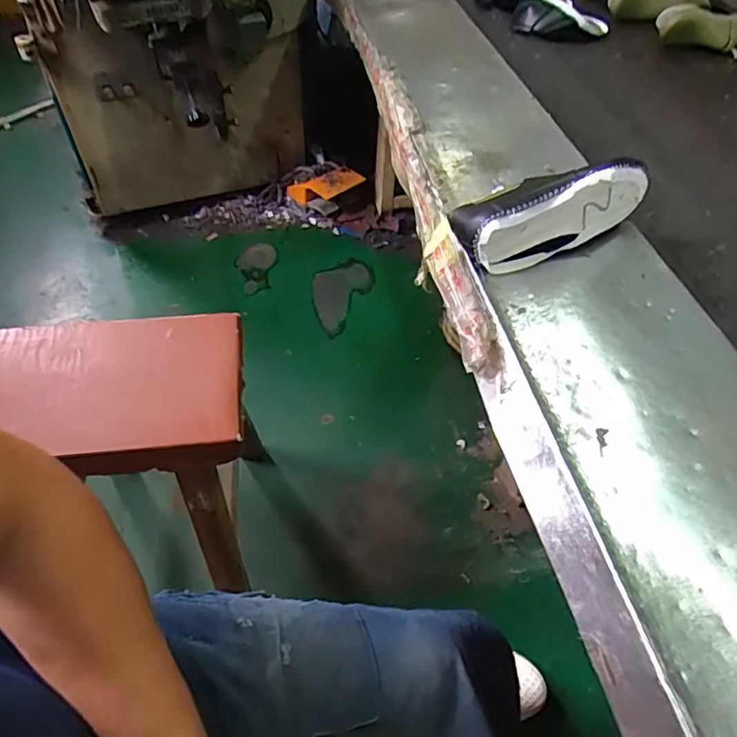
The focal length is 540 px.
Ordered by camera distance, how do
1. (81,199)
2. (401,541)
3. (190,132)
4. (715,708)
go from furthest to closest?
(81,199) > (190,132) > (401,541) > (715,708)

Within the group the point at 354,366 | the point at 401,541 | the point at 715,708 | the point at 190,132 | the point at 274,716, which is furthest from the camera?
the point at 190,132

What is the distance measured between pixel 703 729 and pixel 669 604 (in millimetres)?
72

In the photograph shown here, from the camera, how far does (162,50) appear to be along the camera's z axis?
4.549ft

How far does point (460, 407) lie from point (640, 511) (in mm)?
903

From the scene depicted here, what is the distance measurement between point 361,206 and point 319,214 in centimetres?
15.2

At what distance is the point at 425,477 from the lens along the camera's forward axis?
1194mm

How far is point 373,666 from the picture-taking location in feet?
1.592

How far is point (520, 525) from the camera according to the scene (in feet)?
3.810

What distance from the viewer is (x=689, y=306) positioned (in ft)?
1.887

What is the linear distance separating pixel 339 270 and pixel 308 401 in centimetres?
52.3

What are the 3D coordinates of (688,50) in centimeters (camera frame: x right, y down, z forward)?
(73.2, -72.9, 122.7)

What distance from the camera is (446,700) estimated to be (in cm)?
48.3

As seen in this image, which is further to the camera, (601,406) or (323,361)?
(323,361)

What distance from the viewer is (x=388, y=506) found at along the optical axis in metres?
1.153

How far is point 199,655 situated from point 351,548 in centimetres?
71.8

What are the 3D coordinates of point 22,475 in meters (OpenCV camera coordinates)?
(-0.213, 0.066, 0.330)

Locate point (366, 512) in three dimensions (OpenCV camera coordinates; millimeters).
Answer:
(-5, 314, 1170)

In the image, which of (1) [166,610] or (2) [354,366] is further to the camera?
(2) [354,366]

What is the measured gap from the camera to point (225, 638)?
46.8 centimetres

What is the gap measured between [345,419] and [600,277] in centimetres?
81.1

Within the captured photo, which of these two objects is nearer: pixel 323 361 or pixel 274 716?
pixel 274 716

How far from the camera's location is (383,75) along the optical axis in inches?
37.75
